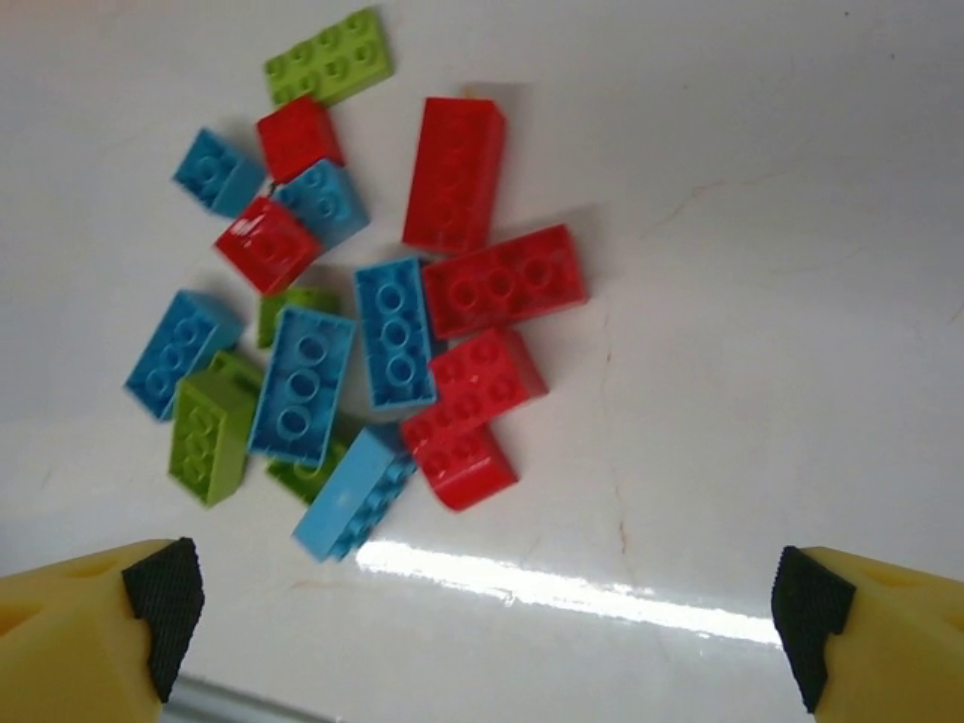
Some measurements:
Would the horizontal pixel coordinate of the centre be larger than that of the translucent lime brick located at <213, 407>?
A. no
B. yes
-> B. yes
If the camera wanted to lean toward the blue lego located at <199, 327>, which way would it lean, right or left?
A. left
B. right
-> A. left
